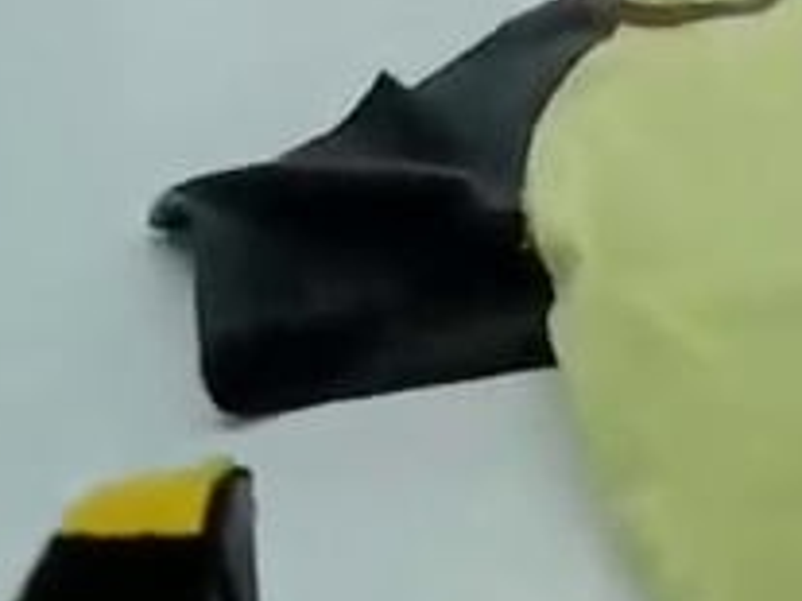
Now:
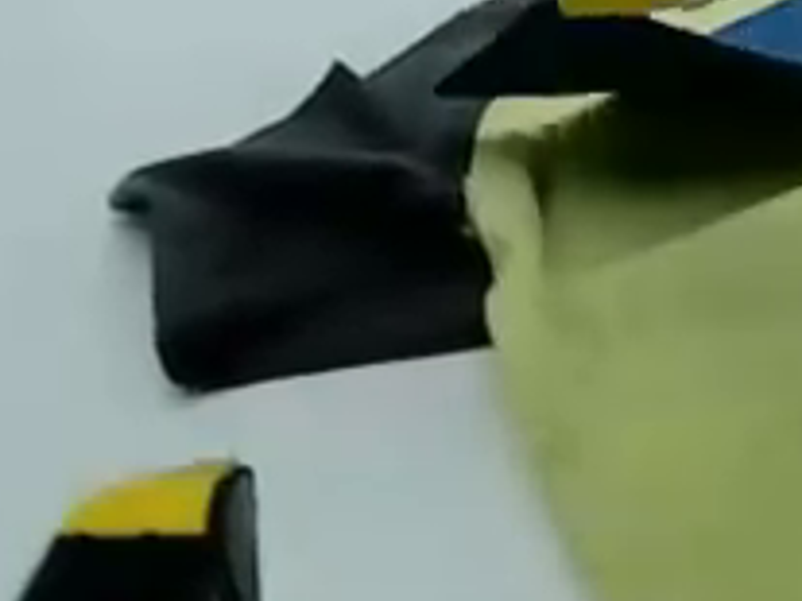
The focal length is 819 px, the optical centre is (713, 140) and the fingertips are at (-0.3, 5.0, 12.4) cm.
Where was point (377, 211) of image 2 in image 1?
[433, 229]
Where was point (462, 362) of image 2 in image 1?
[525, 382]
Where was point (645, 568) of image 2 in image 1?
[712, 585]
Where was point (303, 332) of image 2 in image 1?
[357, 354]
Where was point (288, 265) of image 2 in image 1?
[338, 285]
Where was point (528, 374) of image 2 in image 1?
[593, 392]
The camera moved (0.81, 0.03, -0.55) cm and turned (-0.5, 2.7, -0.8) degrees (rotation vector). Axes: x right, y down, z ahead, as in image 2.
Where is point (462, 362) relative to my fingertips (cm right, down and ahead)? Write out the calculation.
In image 1: (525, 382)
Lens distortion: too large to triangulate
Depth by eye ≈ 24.1 cm
Right of the camera ≈ -7.8 cm
Down from the camera ≈ 6.9 cm
Offset = (right, down, depth) − fingertips = (-7.8, 6.9, 24.1) − (-0.3, 5.0, 12.4) = (-7.5, 1.9, 11.7) cm
Between the fingers? no
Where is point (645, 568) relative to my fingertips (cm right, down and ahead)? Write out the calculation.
In image 1: (712, 585)
Lens distortion: too large to triangulate
Depth by eye ≈ 18.5 cm
Right of the camera ≈ -1.7 cm
Down from the camera ≈ 10.7 cm
Offset = (right, down, depth) − fingertips = (-1.7, 10.7, 18.5) − (-0.3, 5.0, 12.4) = (-1.4, 5.7, 6.1) cm
Between the fingers? no
